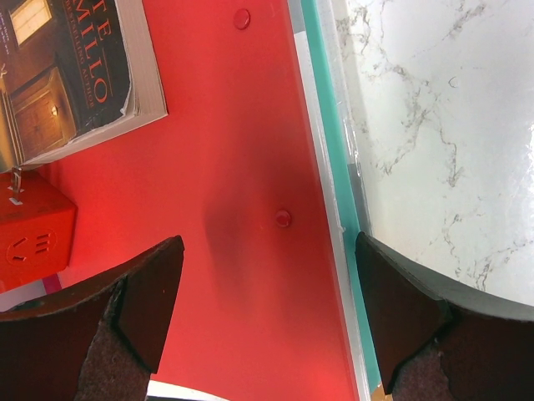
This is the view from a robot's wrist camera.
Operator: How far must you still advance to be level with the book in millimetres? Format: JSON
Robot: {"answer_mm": 81}
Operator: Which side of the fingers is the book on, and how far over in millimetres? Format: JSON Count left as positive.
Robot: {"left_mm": 102}
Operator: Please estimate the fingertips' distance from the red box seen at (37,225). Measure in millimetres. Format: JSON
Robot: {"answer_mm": 168}
